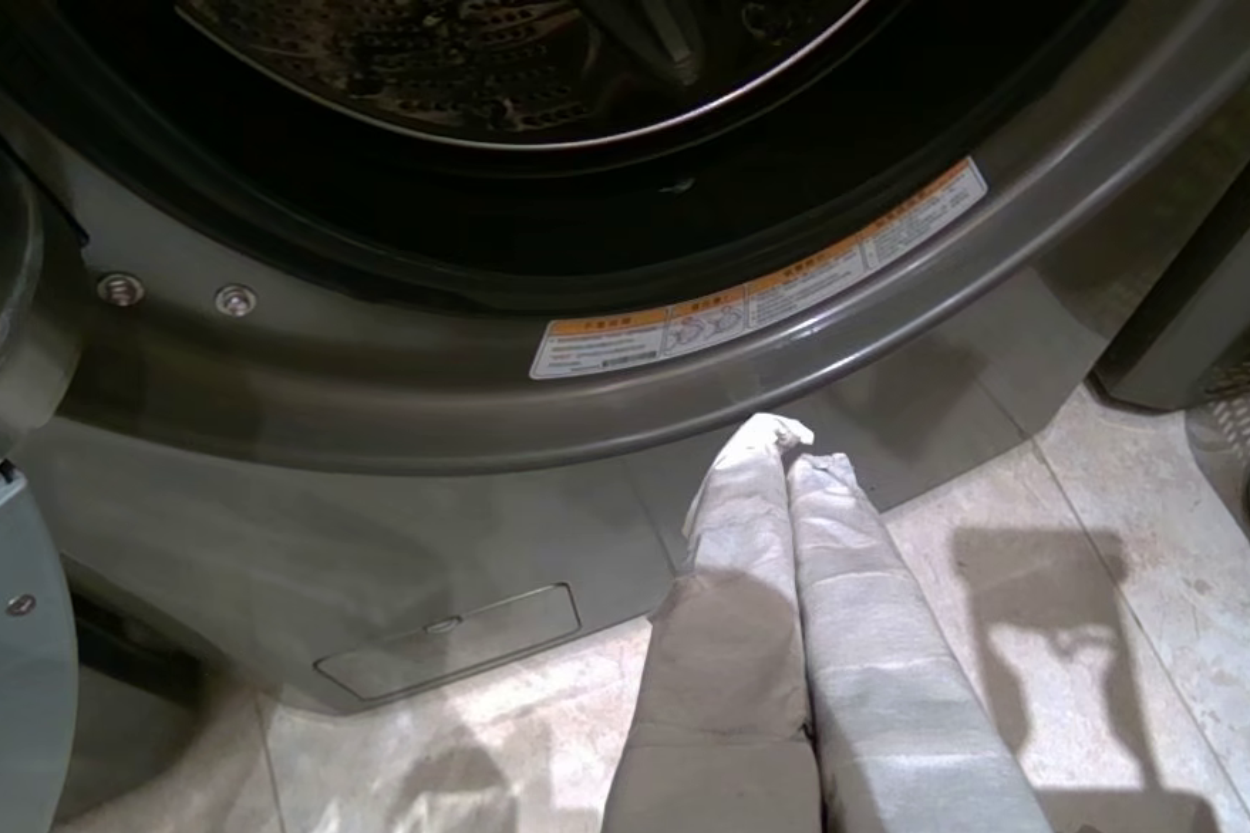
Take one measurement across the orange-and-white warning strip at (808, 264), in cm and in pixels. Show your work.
Real span: about 24.6 cm
Edges: (531, 375), (984, 195)
Apparent span = sqrt((984 - 531)^2 + (375 - 195)^2) = 487 px
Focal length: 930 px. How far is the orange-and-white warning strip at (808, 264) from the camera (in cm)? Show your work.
Distance = focal length * real span / apparent span = 930 * 24.6 / 487 = 47.0 cm
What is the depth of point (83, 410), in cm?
30.9
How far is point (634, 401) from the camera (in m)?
0.464
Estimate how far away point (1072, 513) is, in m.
0.782
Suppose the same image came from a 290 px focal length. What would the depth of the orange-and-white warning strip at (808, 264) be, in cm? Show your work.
Distance = focal length * real span / apparent span = 290 * 24.6 / 487 = 14.6 cm
